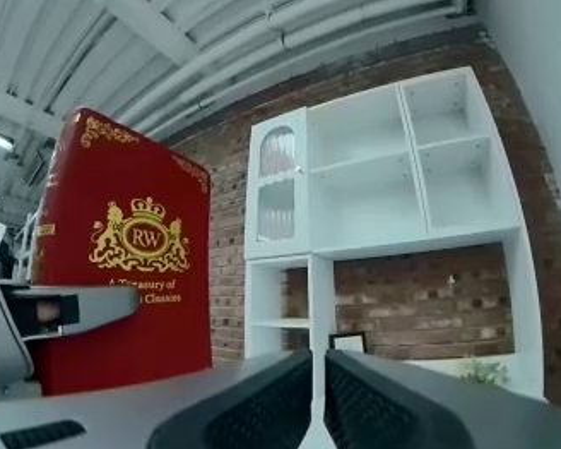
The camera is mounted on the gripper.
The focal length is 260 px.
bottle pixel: Not visible.
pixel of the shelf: (392, 225)
